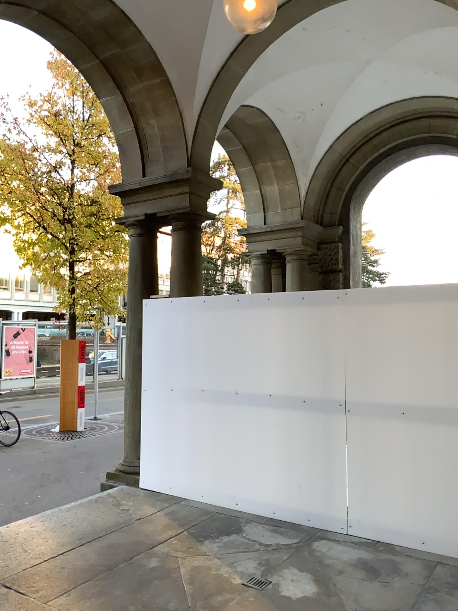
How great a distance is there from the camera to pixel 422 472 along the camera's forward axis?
4.01 m

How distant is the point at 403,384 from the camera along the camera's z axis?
416 centimetres

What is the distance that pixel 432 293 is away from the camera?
4.10 meters

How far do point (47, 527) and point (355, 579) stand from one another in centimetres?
263

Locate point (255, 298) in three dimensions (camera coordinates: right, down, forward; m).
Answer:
(0.27, 0.00, 4.97)

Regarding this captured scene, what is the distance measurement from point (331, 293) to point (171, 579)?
8.62 feet

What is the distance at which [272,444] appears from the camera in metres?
4.77

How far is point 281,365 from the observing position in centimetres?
479

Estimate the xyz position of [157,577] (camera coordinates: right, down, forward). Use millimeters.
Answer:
(-484, 1910, 3471)

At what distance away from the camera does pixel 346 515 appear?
432cm

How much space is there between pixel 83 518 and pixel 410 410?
10.0ft

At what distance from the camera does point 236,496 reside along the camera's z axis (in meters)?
4.89

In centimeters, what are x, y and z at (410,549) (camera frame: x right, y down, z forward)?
(142, 195, 395)

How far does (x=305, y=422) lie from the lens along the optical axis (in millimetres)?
4609

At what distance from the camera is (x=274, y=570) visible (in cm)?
358
